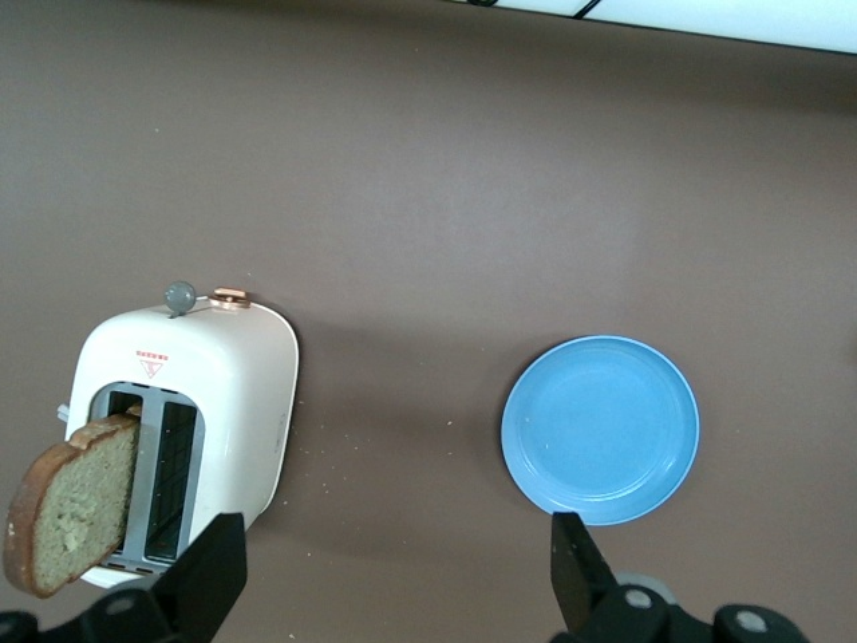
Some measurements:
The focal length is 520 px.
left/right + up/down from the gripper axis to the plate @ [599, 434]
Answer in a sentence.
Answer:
Shift 18.3cm right and 8.2cm down.
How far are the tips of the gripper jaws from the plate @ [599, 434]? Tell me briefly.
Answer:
Estimated at 42.0cm.
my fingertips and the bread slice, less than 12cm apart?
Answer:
No
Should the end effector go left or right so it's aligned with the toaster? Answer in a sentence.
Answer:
The answer is left.
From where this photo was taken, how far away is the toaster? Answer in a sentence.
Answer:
I'd estimate 37.6cm.
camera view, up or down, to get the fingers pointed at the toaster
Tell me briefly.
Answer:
Up, toward the toaster.
